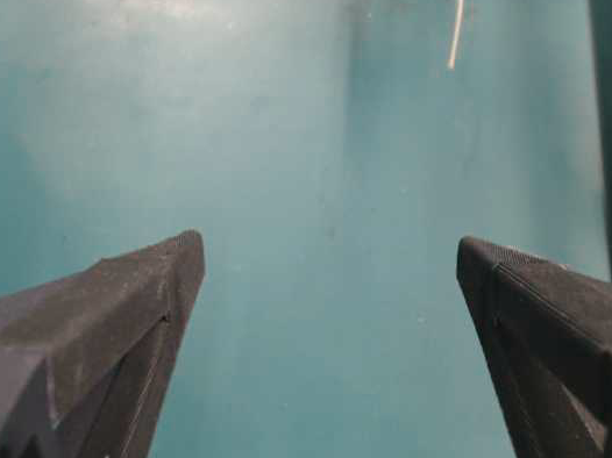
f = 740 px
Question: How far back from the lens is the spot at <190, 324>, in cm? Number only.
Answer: 24.9

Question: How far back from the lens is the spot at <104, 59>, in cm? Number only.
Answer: 29.9

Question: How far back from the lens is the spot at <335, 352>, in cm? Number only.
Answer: 24.6

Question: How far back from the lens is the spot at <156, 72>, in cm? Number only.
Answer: 29.7

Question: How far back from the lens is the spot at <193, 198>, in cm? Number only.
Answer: 27.1

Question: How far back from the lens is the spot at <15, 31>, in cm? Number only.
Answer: 30.4

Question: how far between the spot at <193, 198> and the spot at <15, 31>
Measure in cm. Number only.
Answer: 11.0

